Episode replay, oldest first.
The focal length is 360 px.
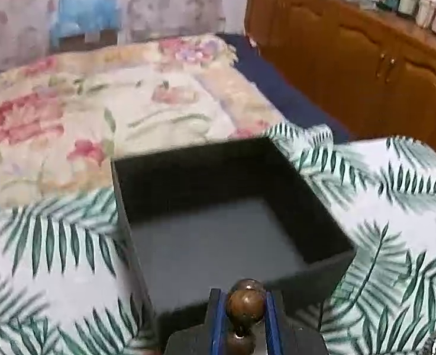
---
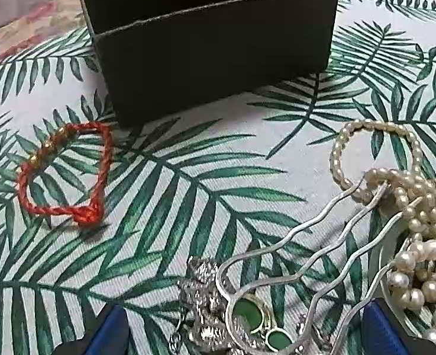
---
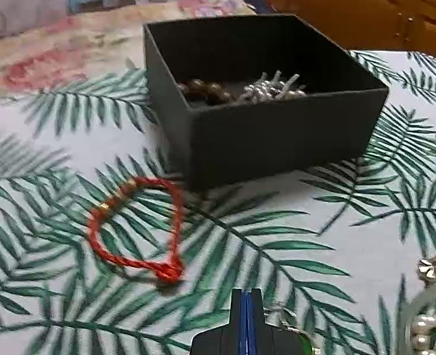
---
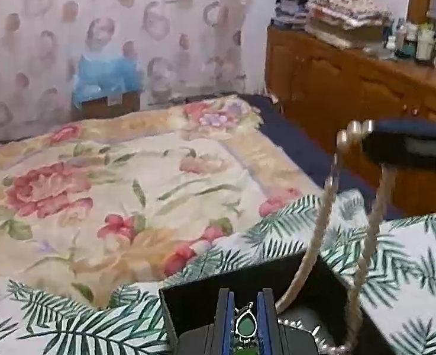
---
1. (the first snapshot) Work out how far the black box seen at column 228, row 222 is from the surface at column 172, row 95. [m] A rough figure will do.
~0.83 metres.
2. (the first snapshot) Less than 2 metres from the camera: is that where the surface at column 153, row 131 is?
Yes.
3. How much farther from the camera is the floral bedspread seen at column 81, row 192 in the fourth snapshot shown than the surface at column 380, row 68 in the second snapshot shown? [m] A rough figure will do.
0.74 metres.
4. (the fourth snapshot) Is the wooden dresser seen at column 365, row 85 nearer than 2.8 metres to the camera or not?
Yes.
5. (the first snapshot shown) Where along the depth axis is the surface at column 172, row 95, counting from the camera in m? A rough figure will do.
~1.06 metres.
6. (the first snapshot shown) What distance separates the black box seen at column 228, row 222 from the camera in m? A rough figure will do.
~0.29 metres.
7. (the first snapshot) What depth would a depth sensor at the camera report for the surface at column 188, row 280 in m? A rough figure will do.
~0.24 metres.
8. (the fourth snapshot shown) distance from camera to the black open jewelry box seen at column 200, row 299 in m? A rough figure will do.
~0.25 metres.
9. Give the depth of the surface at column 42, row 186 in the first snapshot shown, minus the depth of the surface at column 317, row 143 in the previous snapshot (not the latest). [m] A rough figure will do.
0.48 metres.
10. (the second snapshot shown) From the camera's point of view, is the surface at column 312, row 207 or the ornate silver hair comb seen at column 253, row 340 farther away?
The surface at column 312, row 207.
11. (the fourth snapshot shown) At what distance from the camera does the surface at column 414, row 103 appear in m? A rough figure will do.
~1.28 metres.
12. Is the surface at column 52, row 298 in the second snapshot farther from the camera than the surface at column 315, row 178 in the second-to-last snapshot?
No.
